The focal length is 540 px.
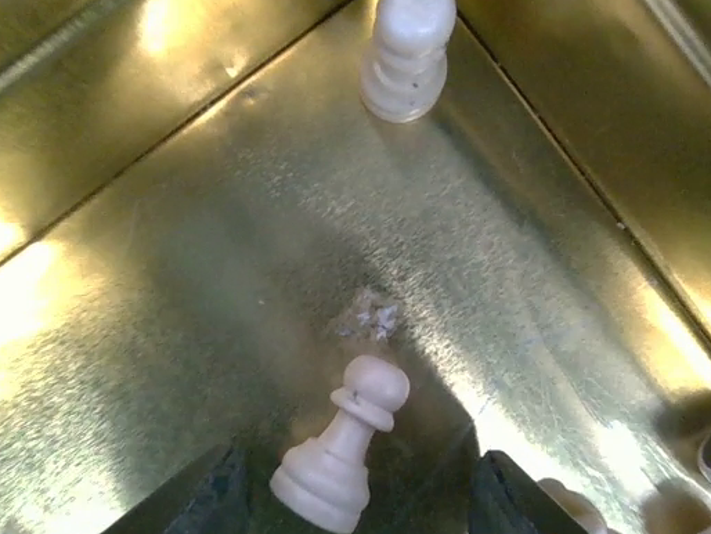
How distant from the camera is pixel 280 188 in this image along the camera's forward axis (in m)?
0.10

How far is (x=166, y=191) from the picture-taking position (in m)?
0.10

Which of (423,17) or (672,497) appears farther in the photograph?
(672,497)

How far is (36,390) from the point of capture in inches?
3.83

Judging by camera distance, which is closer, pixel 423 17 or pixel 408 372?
pixel 423 17

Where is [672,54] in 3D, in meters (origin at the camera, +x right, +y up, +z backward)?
(0.037, 0.025, -0.063)

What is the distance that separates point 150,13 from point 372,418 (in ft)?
0.22

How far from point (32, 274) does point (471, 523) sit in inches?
3.61

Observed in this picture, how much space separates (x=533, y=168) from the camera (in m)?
0.10

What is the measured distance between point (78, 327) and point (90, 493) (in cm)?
3.0

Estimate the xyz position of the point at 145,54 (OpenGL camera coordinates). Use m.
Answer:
(-0.028, 0.028, -0.073)

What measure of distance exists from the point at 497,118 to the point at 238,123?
0.05 meters

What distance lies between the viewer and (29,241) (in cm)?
9.8

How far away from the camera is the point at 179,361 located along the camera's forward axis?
98mm

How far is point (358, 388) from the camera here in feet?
0.30

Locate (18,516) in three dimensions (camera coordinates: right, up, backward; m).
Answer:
(-0.061, -0.045, -0.096)

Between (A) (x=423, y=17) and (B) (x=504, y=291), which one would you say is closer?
(A) (x=423, y=17)

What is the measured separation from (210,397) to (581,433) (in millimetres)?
69

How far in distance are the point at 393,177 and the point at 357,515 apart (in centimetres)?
6.0

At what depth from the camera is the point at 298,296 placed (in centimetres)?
9.9

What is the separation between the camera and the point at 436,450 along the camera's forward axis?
9.8cm
